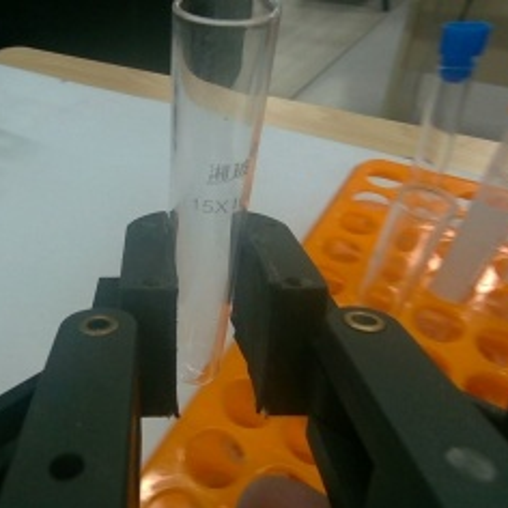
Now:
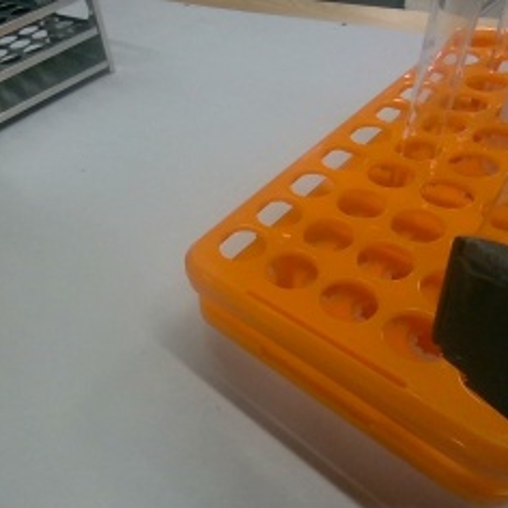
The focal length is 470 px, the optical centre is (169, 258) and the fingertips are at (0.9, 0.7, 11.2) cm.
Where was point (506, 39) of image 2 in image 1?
[416, 179]
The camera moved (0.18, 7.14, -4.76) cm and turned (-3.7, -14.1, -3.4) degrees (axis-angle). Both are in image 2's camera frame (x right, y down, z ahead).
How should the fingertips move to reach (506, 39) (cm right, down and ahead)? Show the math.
Same point in image 1: (416, 179)
Lens distortion: small
Without the rotation = (416, 179) rotated by (3.7, 14.1, 3.4) degrees = (601, 151)
Disparity in y = 151 − 39 = 112 px
Pixels from centre = 151 − 258 = -107 px
Depth = (focal length × move down − pixels from centre × move ahead) ÷ disparity = (470 × 7.14 − (-107) × (-4.76)) ÷ 112 = (3355.8 − 509.32) ÷ 112 = 2846.48 ÷ 112 = 25.4 cm
Right of the camera ≈ 18.5 cm
Down from the camera ≈ -12.0 cm
Offset = (right, down, depth) − fingertips = (18.5, -12.0, 25.4) − (0.9, 0.7, 11.2) = (17.6, -12.7, 14.2) cm
Would closing now pinch that exact spot? no
